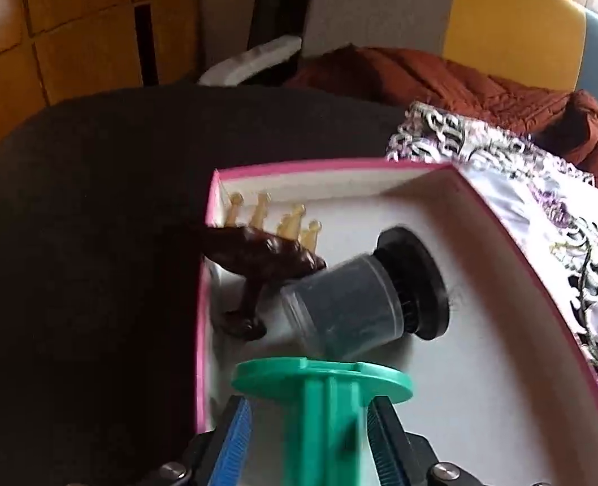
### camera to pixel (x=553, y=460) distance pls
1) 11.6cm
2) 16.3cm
1) 11.6cm

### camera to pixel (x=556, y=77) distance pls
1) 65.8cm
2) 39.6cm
1) 65.8cm

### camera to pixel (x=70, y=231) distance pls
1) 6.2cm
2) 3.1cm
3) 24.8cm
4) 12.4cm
3) 24.8cm

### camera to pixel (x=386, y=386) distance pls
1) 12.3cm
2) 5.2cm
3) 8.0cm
1) 12.3cm

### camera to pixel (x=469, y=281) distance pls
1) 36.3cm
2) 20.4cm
2) 20.4cm

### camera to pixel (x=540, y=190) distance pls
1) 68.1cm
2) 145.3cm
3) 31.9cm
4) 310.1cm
3) 31.9cm

